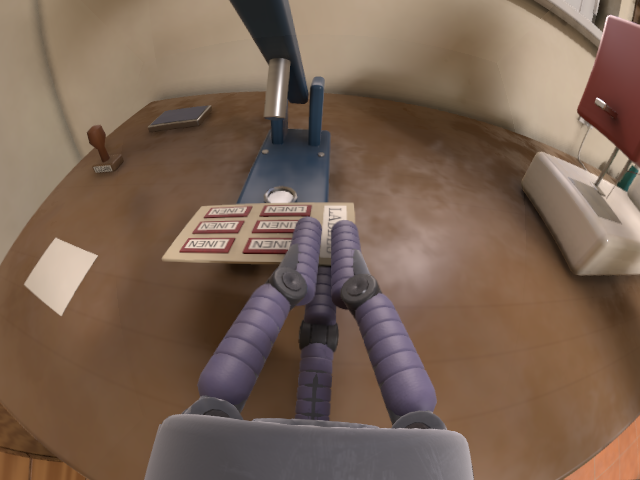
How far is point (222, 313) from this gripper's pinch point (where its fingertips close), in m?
0.091

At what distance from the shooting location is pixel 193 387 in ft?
0.429

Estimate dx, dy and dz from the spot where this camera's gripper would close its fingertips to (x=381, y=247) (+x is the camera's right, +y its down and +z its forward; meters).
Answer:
(0.049, 0.002, 0.085)

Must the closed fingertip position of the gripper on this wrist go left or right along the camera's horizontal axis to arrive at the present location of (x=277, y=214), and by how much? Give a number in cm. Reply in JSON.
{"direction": "left", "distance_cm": 2.9}

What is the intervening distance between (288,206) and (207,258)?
62 mm

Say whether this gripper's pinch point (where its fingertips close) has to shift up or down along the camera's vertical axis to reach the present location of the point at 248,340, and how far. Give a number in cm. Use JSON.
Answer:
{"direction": "down", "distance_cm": 2.3}

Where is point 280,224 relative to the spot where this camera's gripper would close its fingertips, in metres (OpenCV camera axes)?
(-0.025, -0.014, 0.019)

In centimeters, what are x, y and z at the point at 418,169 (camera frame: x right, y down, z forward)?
(12.3, -8.8, 30.2)

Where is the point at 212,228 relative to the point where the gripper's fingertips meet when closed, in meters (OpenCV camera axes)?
(-0.068, -0.012, 0.019)

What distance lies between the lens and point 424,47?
0.403 m

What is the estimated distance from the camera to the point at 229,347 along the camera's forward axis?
0.203 ft

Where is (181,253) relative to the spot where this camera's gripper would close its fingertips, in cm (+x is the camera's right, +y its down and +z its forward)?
(-8.1, 0.3, 0.4)

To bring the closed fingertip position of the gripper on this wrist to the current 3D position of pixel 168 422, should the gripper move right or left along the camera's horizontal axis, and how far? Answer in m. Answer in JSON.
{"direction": "left", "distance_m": 0.033}

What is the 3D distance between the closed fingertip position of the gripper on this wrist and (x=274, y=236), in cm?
3.1

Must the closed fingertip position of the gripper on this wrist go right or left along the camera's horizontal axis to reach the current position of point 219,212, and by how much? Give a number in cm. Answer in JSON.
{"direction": "left", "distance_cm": 6.9}

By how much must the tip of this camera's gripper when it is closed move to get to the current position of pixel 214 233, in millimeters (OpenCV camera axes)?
(-65, -9, 17)

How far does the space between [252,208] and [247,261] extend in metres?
0.054

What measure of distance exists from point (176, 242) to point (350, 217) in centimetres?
10.7

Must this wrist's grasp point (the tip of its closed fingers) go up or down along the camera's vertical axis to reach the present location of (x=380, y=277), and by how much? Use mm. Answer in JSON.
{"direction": "down", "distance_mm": 24}

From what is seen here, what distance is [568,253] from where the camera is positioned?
0.668ft
